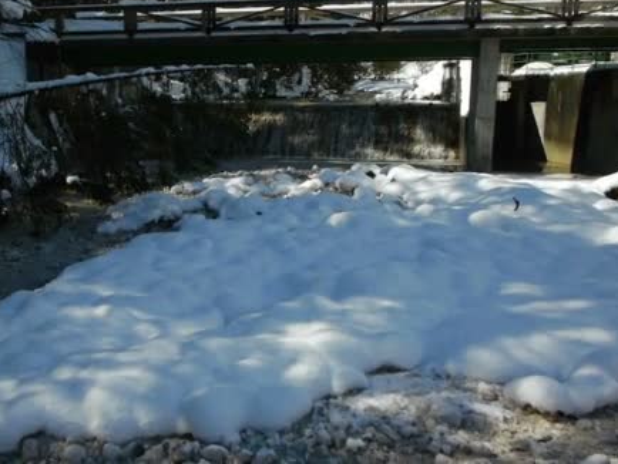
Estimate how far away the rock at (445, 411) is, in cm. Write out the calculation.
Edge pixels: (431, 406), (462, 418)
True size ~ 17.0 cm
Size in pixels = sqrt((462 - 431)**2 + (418 - 406)**2) = 33 px
Focal length ~ 670 px
Distance = focal length * true size / size in pixels = 670 * 17.0 / 33 = 345.2 cm
